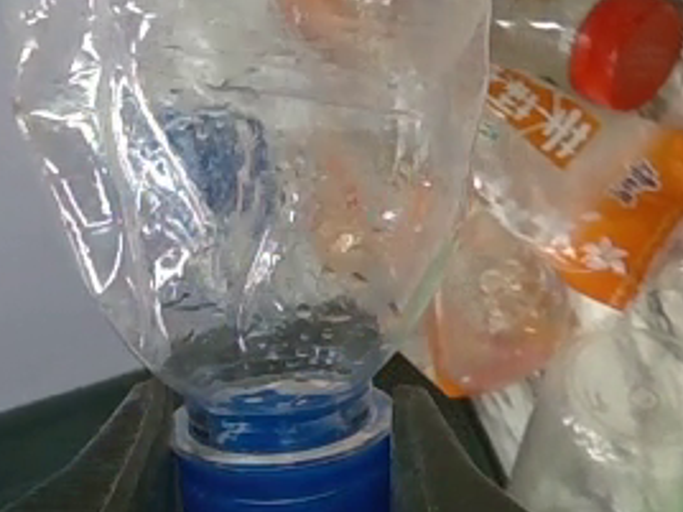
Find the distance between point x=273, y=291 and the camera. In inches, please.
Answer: 4.6 inches
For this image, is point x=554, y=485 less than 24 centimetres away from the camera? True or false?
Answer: false
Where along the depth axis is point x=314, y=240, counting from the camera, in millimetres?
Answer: 115 millimetres
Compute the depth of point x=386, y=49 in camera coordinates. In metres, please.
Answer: 0.109 metres
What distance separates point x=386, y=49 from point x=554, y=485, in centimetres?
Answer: 42.6 centimetres
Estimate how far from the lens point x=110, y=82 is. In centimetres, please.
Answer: 10.9 centimetres
